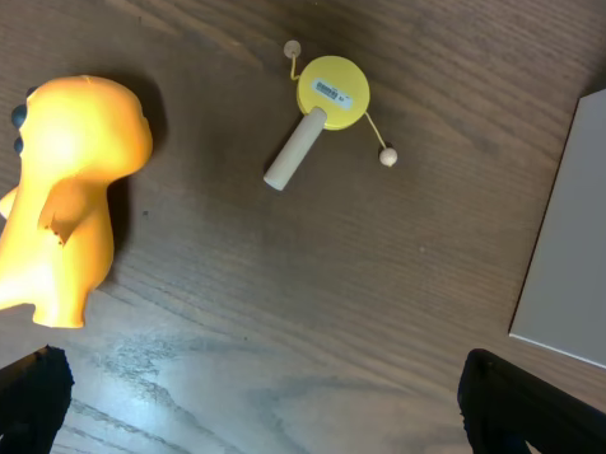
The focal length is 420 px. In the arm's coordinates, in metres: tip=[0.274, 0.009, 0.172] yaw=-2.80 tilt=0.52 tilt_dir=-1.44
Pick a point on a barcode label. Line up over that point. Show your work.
Barcode label: at (322, 87)
Where the gripper would land: (224, 289)
Gap right in the picture ≈ 0.062 m
Gap up in the picture ≈ 0.136 m
Picture right, in the arm's axes = (cos(yaw), sin(yaw)) = (cos(-2.80), sin(-2.80)) = (-0.942, -0.335)
Picture up, in the arm's axes = (-sin(yaw), cos(yaw)) = (0.335, -0.942)
Move = gap right · picture right + gap up · picture up = 0.062 · (-0.942, -0.335) + 0.136 · (0.335, -0.942) = (-0.013, -0.149) m
Goal = tip + move = (0.274, 0.009) + (-0.013, -0.149) = (0.261, -0.140) m
Distance to move = √((-0.013)² + (-0.149)²) = 0.150 m
Lined up already (within 0.02 m)? 0.150 ≥ 0.02, so no
